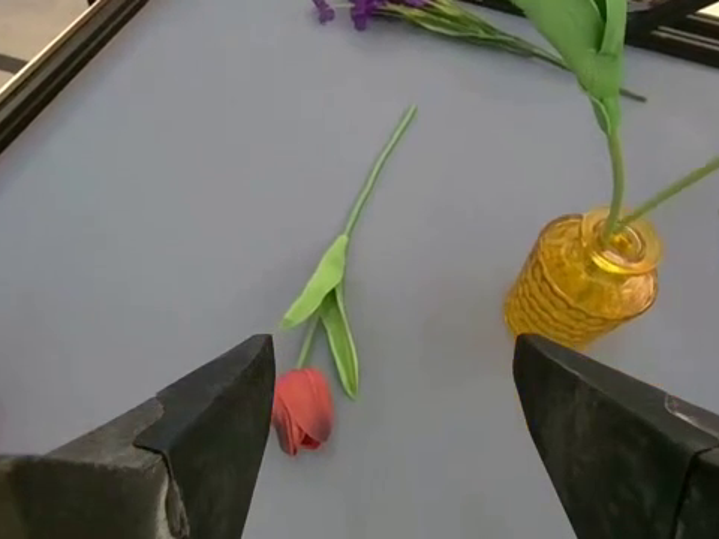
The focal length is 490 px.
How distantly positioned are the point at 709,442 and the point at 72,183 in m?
0.409

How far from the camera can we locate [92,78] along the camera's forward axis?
0.424 metres

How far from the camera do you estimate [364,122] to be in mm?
438

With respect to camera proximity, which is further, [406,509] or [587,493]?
[406,509]

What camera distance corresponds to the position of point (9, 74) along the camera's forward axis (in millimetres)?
1586

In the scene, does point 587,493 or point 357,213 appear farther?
point 357,213

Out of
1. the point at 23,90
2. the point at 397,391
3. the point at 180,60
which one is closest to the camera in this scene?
the point at 397,391

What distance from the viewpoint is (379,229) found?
1.236ft

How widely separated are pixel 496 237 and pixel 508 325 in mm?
78

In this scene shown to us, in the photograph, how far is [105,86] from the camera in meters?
0.421

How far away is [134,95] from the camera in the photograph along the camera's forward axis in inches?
16.52

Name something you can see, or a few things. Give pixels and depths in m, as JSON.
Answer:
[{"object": "red tulip", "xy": [303, 410], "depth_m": 0.266}]

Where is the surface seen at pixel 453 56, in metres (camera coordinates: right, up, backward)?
(0.097, 0.222, -0.506)

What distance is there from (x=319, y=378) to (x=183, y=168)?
212mm

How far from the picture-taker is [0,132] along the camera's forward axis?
368 mm

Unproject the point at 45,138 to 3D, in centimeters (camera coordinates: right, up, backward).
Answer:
(-25.1, 10.5, -38.2)

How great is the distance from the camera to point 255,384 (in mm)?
90

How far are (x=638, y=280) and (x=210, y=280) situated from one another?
26.5 cm
